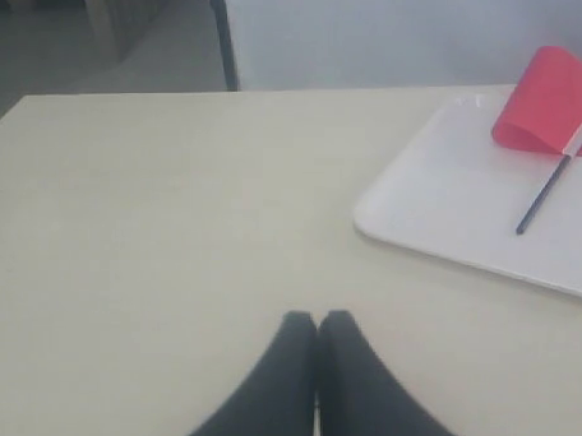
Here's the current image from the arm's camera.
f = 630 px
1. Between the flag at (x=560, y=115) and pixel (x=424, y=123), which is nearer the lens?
Out of pixel (x=424, y=123) and the flag at (x=560, y=115), closest to the camera is the flag at (x=560, y=115).
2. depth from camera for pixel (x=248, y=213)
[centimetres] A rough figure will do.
The camera is separated from pixel (x=248, y=213) by 49 cm.
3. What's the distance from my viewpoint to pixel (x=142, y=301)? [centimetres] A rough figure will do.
In camera coordinates, pixel (x=142, y=301) has a depth of 41 cm.
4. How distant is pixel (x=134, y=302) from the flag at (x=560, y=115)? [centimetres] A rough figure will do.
From the flag at (x=560, y=115) to pixel (x=134, y=302) it is 36 cm.
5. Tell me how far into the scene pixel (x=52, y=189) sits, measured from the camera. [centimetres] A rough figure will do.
The camera sees pixel (x=52, y=189) at a depth of 54 cm.
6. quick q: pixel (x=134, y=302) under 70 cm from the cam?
yes
